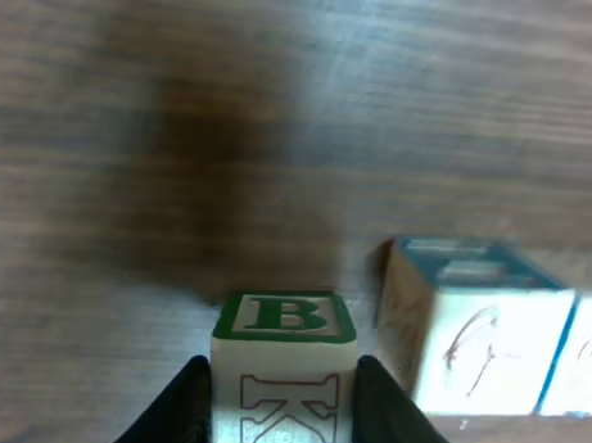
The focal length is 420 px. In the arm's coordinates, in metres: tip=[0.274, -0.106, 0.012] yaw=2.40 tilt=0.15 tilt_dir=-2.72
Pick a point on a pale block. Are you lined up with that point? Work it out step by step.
Pale block: pixel (284, 373)
Where the gripper would land: (272, 379)
Gap right in the picture ~ 0.002 m
Gap up in the picture ~ 0.010 m
Picture right, in the arm's axes = (cos(yaw), sin(yaw)) = (cos(2.40), sin(2.40)) = (-0.737, 0.675)
Picture up, in the arm's axes = (-sin(yaw), cos(yaw)) = (-0.675, -0.737)
Move = gap right * picture right + gap up * picture up = 0.002 * (-0.737, 0.675) + 0.010 * (-0.675, -0.737) = (-0.008, -0.006) m
New position = tip + move = (0.274, -0.106) + (-0.008, -0.006) = (0.266, -0.112) m
Distance to move = sqrt((-0.008)**2 + (-0.006)**2) = 0.010 m
Lined up (within 0.02 m)? 0.010 < 0.02, so yes
